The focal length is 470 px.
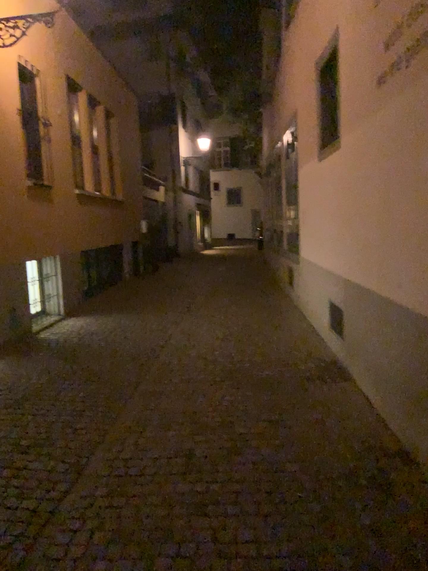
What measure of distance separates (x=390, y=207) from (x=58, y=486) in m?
2.77

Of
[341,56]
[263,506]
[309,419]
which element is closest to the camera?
[263,506]

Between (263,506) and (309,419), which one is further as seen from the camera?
(309,419)

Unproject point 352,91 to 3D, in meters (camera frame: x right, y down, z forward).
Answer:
(1.18, -1.59, 4.00)

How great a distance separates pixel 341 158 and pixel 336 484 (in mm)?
2975

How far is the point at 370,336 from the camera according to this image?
153 inches

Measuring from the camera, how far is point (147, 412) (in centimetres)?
388

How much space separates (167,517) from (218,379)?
2.16m

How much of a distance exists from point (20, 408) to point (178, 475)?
71.5 inches

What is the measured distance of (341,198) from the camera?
4.62 metres

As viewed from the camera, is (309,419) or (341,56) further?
(341,56)

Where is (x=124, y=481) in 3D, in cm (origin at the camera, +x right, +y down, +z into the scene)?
(-53, 122, 285)

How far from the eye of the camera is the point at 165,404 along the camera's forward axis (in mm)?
4055

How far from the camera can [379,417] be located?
3.50m

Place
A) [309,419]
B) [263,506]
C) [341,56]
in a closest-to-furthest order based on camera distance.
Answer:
[263,506] < [309,419] < [341,56]

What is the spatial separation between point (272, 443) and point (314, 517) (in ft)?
2.68

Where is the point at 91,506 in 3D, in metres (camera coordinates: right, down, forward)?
(-0.67, 1.26, 2.62)

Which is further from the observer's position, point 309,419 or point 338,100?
point 338,100

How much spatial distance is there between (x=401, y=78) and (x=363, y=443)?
91.6 inches

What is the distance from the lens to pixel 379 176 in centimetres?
345

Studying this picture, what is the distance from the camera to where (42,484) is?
9.40 ft

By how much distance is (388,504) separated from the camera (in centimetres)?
244

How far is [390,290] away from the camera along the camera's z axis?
330 cm
